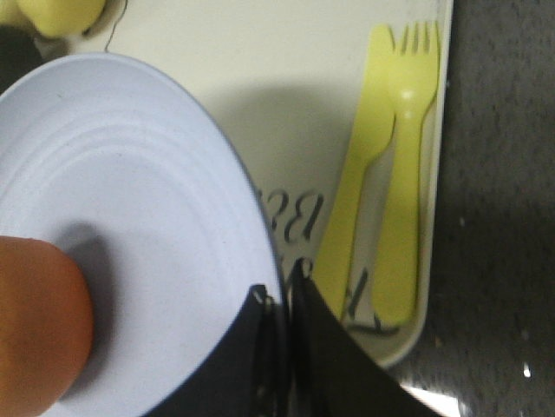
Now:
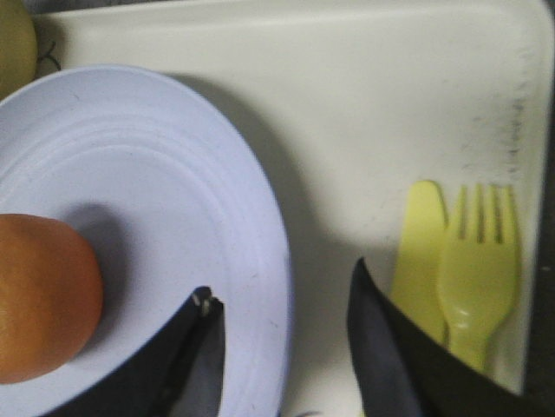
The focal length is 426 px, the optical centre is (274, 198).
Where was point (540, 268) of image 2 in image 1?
[455, 71]
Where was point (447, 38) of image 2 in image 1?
out of view
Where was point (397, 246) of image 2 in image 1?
[364, 70]
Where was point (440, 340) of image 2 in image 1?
[389, 120]
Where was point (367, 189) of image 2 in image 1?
[344, 38]
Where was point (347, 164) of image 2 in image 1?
[331, 23]
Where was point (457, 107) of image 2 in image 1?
out of view
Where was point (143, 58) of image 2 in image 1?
out of view
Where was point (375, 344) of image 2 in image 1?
on the gripper
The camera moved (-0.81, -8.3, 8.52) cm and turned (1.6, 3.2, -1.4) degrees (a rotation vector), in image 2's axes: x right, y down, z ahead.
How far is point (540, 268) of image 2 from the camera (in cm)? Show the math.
Same point in image 1: (455, 71)
Lens distortion: small
Without the rotation = (455, 71) rotated by (-1.6, -3.2, 1.4) degrees = (429, 90)
Shift in y = 90 - 268 = -178 px
Pixels from centre = 90 - 198 = -108 px
Depth = (focal length × move down - pixels from centre × move ahead) / shift = (426 × (-8.3) - (-108) × 8.52) / (-178) = (-3535.8 - (-920.16)) / (-178) = -2615.64 / (-178) = 14.7 cm
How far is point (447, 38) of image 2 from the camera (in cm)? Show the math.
Same point in image 1: out of view, so can't triangulate
Depth by eye ≈ 17.2 cm
